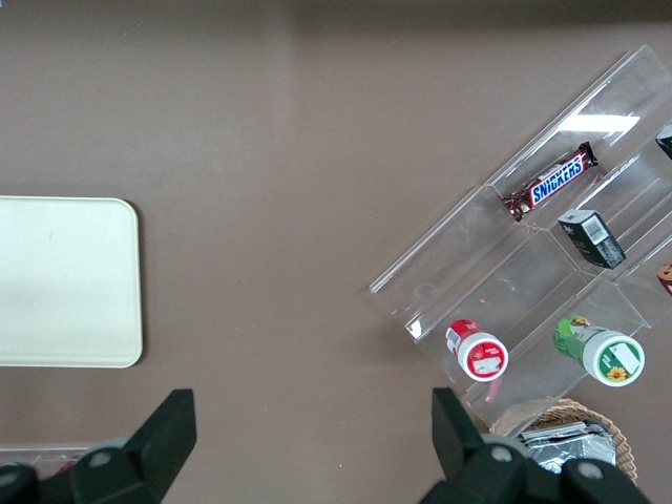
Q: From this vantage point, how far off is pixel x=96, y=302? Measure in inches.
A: 24.7
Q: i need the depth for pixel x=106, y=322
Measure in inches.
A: 24.8
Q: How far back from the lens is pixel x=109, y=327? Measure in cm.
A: 63.1
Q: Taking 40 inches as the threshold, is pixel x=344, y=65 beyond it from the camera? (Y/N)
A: N
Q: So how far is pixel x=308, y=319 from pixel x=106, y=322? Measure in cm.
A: 30.3
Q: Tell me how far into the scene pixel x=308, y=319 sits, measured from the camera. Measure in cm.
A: 62.8
